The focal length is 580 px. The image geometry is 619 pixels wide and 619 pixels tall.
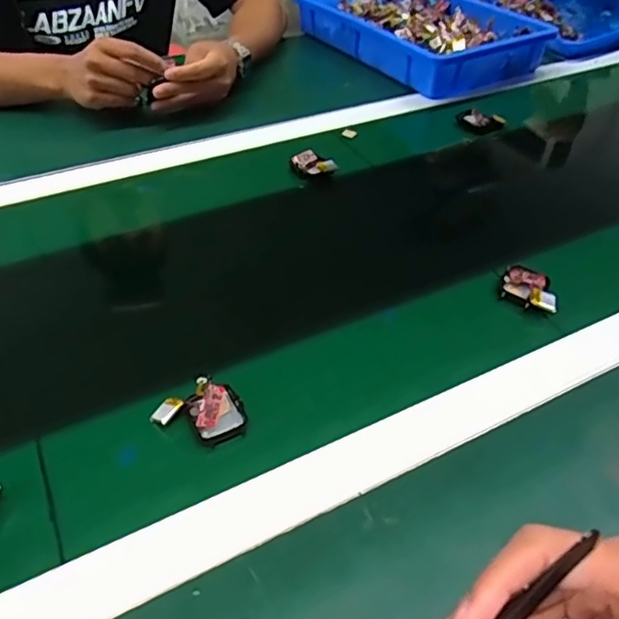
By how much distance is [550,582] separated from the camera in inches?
9.25

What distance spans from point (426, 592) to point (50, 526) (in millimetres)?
228

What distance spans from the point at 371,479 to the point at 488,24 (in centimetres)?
73.0

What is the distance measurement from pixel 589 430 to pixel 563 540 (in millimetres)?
196

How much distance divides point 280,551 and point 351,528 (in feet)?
0.150

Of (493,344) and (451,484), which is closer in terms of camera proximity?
(451,484)

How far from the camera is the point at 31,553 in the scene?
13.42 inches

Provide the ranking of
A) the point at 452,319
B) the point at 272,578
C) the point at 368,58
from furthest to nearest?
the point at 368,58
the point at 452,319
the point at 272,578

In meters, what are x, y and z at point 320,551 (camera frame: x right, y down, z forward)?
(0.007, 0.143, 0.345)

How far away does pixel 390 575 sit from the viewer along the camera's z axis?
0.337 metres

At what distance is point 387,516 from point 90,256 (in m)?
0.902

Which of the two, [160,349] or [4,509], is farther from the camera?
[160,349]

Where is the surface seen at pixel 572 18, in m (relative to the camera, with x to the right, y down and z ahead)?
(0.494, -0.547, 1.080)

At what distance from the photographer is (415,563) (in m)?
0.345

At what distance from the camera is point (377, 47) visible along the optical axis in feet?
2.746

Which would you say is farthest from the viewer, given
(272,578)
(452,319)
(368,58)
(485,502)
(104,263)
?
(104,263)

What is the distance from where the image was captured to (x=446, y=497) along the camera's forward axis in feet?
1.214

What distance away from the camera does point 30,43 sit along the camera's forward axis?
88.2 centimetres

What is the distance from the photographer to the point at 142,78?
68.2 centimetres

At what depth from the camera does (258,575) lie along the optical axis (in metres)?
0.334

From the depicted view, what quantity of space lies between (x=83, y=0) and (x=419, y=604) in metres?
0.934

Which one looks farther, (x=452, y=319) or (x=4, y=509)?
(x=452, y=319)

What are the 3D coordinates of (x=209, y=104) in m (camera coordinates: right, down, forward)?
(-0.129, -0.263, 0.737)
